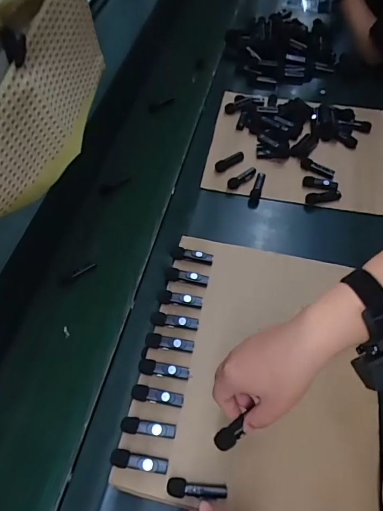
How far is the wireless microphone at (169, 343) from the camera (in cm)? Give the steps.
Opposite edges: (145, 339), (194, 346)
True size across the view ≈ 6.5 cm
Size in pixels = √((194 − 145)² + (346 − 339)²) = 49 px
Focal length ≈ 400 px
Depth = focal length × true size / size in pixels = 400 × 6.5 / 49 = 53.1 cm
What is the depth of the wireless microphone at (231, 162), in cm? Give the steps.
Opposite edges: (214, 170), (243, 153)
True size across the view ≈ 6.4 cm
Size in pixels = √((243 − 214)² + (170 − 153)²) = 34 px
Depth = focal length × true size / size in pixels = 400 × 6.4 / 34 = 75.3 cm
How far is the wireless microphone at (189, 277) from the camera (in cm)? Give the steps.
Opposite edges: (165, 273), (208, 279)
True size across the view ≈ 6.4 cm
Size in pixels = √((208 − 165)² + (279 − 273)²) = 43 px
Depth = focal length × true size / size in pixels = 400 × 6.4 / 43 = 59.5 cm
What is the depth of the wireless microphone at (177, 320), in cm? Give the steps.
Opposite edges: (150, 318), (198, 325)
True size across the view ≈ 6.7 cm
Size in pixels = √((198 − 150)² + (325 − 318)²) = 49 px
Depth = focal length × true size / size in pixels = 400 × 6.7 / 49 = 54.7 cm
